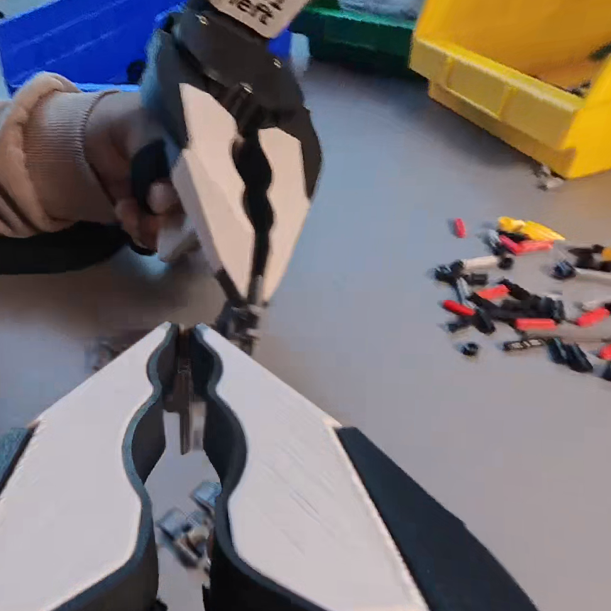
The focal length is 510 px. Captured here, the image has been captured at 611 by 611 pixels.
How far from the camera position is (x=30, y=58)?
1.763 feet

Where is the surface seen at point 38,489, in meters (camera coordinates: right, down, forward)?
(-0.042, 0.029, 0.070)

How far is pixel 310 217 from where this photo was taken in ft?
1.250

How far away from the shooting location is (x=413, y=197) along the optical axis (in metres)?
0.397

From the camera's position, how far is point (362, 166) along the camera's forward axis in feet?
1.441

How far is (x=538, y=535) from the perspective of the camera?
0.650 feet

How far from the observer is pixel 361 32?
1.885 ft

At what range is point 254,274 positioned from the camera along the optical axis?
0.198m

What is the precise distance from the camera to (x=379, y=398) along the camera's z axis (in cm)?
24.9

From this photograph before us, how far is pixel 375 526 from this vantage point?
0.250 feet
